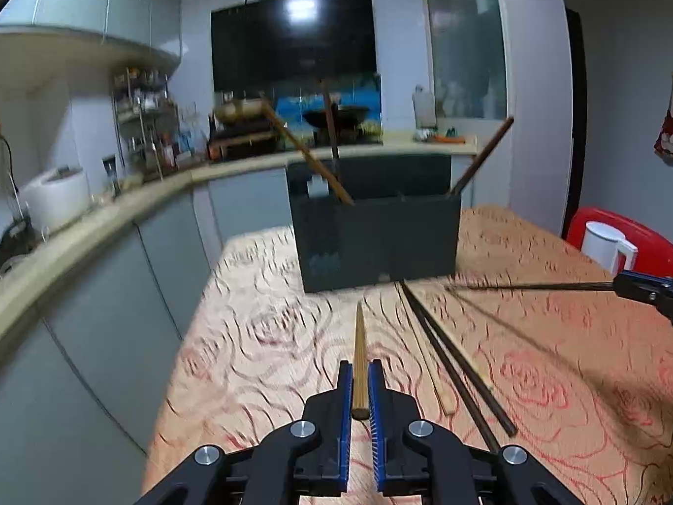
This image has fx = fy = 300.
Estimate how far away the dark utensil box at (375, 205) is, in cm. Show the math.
Real size: about 16.1 cm
Edges: (370, 157), (385, 282)
Size in pixels = sqrt((385 - 370)^2 + (282 - 157)^2) = 126 px
Depth = focal length * real size / size in pixels = 300 * 16.1 / 126 = 38.3 cm
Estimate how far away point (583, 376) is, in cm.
23.0
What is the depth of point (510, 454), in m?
0.060
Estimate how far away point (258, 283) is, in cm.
42.5
